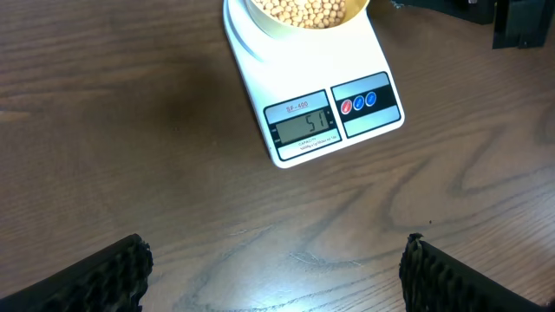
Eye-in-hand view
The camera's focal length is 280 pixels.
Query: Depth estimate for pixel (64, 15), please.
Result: 10.8 inches
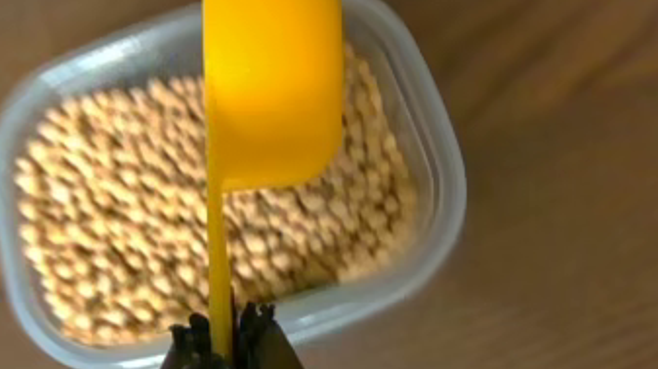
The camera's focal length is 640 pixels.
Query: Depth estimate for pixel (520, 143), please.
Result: 11.5 inches
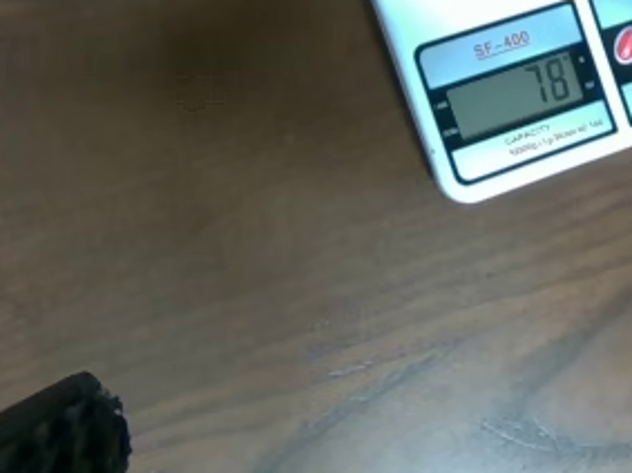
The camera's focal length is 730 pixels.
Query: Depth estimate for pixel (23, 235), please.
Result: 11.2 inches
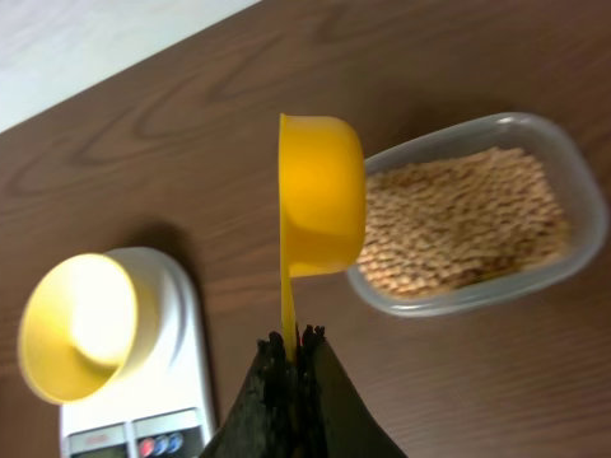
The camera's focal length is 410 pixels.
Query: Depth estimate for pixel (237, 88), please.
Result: 18.0 inches
